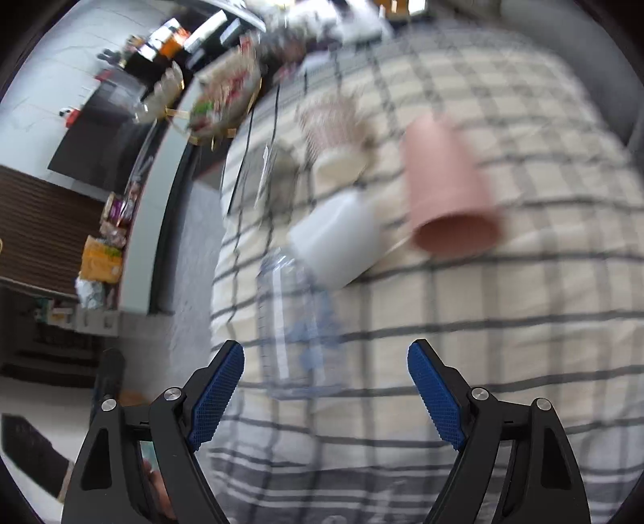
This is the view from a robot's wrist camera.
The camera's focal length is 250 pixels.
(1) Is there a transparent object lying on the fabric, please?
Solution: Yes, there is a clear, see-through object lying on the fabric.
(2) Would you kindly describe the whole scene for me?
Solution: Several cup-like and clear containers lie on a cream and dark checked cloth, with two dark gripper fingers with blue pads in the foreground. Behind them, on the left, is a blurry room with a cluttered counter and various colourful items.
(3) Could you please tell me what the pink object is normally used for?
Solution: It looks like a cup, which is normally used for holding drinks.
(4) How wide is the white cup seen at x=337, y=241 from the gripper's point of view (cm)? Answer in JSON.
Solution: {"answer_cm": 6.7}
